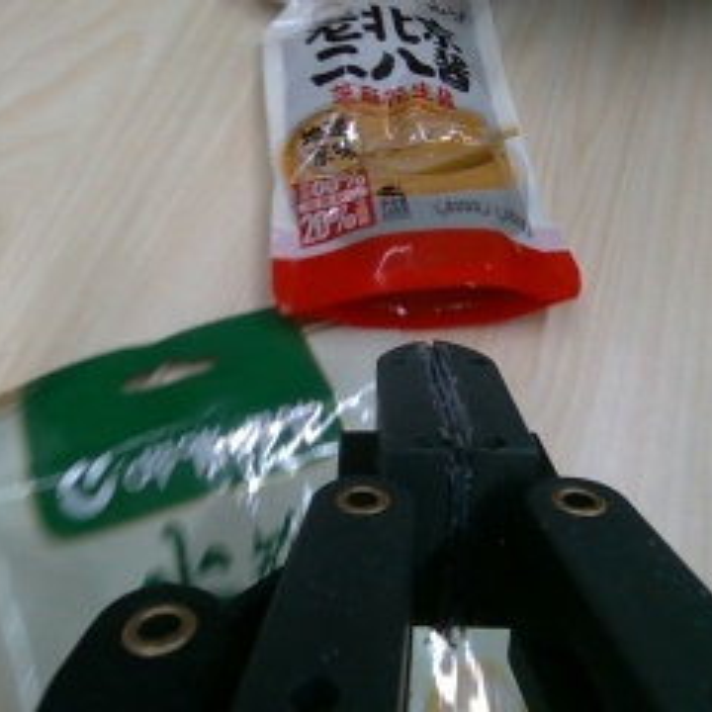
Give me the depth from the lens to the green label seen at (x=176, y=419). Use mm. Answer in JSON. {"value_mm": 159}
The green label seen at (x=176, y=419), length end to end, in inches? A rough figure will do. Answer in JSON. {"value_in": 3}
